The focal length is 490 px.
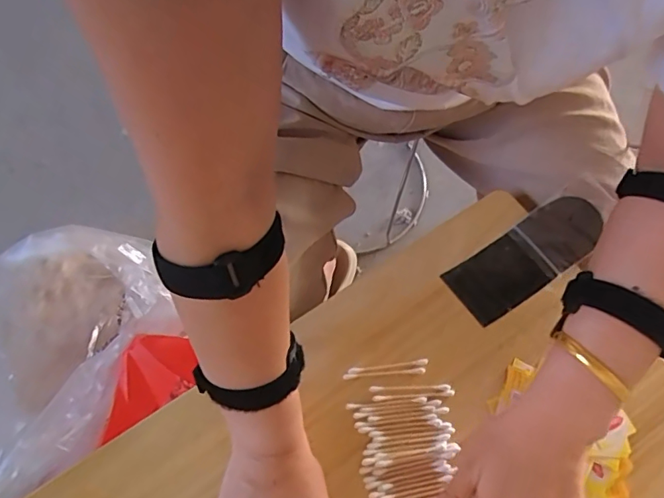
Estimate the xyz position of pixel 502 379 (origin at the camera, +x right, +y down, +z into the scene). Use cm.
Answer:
(15.3, 11.7, 44.8)

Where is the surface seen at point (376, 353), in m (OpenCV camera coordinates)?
(0.041, 0.095, 0.454)

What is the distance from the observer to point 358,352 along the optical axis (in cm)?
45.3

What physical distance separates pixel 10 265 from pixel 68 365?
0.20m

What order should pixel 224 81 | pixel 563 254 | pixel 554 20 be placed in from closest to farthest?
pixel 224 81 < pixel 554 20 < pixel 563 254

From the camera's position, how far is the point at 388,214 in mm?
1069

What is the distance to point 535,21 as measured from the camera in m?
0.26

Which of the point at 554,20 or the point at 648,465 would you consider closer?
the point at 554,20

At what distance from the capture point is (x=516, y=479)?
357 mm

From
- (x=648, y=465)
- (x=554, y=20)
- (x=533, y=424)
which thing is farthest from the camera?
(x=648, y=465)

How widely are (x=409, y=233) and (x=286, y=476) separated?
0.73 metres

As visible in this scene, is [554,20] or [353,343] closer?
[554,20]

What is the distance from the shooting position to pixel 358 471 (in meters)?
0.41

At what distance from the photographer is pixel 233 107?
226 mm

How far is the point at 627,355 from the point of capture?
347 mm

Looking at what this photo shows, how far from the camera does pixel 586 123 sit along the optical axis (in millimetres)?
504

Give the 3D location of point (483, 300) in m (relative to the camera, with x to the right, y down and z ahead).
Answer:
(0.146, 0.050, 0.481)

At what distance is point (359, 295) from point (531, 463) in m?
0.20

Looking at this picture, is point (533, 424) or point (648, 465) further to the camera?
point (648, 465)

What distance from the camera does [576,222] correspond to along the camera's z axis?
0.50m

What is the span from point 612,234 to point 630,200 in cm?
2.7

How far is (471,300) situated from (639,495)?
205mm

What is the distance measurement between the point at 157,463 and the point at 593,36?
0.43 m
